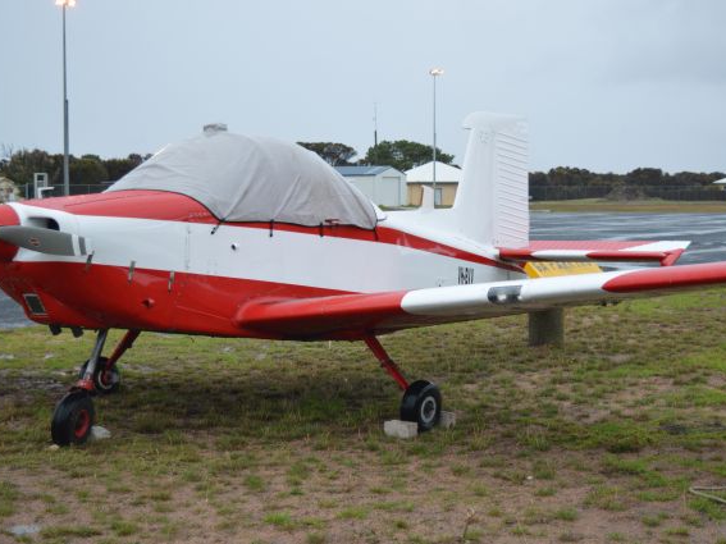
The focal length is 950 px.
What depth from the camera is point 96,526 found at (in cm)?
481

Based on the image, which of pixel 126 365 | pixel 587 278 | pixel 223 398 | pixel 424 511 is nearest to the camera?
pixel 424 511

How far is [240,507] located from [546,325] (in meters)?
6.21

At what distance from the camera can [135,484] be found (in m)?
5.55

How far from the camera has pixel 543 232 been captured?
34.2 meters

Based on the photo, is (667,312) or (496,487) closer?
(496,487)

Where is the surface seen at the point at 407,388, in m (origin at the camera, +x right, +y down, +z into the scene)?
(0.33, 0.87, 7.11)

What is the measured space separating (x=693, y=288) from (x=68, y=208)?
3.98 m

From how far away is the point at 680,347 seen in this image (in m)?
10.5

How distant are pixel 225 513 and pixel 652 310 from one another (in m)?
9.80

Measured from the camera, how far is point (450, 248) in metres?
8.78

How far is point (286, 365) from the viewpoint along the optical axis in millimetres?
9844

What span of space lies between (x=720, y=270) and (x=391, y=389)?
3.64m

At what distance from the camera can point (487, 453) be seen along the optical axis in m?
6.41

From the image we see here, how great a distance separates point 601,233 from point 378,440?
92.4 feet

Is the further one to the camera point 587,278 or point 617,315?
point 617,315

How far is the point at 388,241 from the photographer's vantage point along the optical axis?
26.3ft

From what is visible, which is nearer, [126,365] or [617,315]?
[126,365]

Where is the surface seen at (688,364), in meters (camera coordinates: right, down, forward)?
(3.25, 0.92, 9.49)

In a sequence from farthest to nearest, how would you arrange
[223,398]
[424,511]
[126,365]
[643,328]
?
1. [643,328]
2. [126,365]
3. [223,398]
4. [424,511]

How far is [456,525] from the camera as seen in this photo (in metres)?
4.83

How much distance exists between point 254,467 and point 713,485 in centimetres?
276

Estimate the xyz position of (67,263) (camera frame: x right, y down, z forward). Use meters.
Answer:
(-1.88, -0.06, 6.09)
